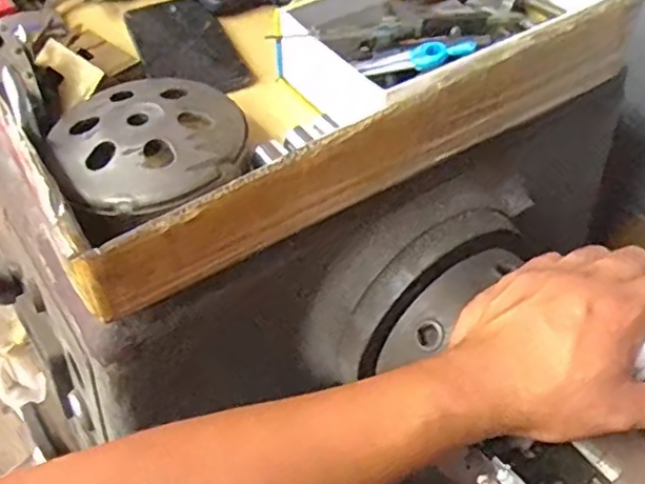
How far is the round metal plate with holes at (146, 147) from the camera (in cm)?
41.9
